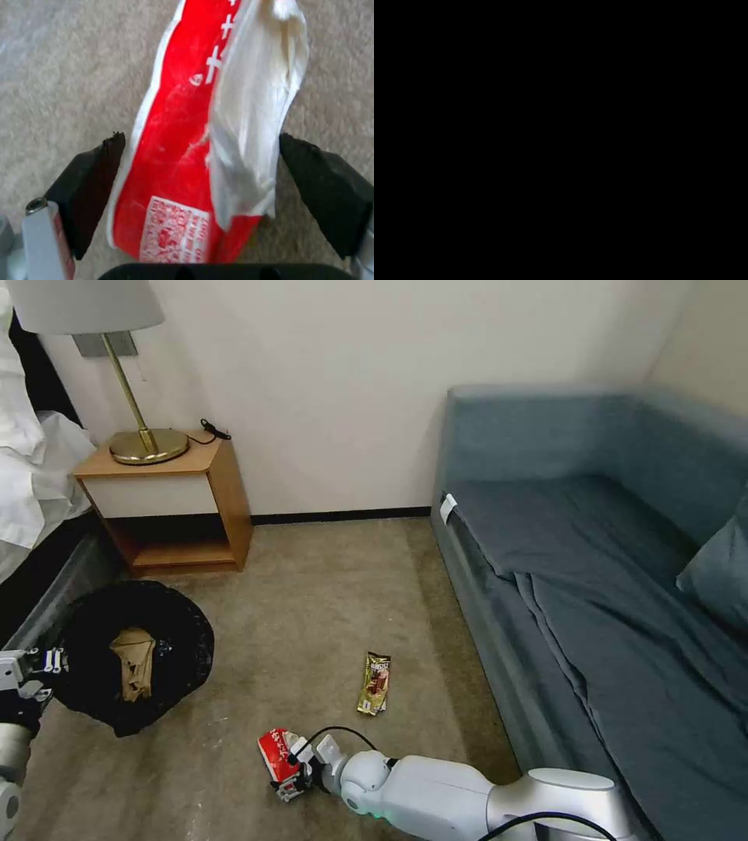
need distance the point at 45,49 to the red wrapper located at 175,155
16.2 centimetres
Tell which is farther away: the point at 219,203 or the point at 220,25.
the point at 220,25
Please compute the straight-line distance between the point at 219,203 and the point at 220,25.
7.6 centimetres
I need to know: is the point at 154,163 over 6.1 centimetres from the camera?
yes
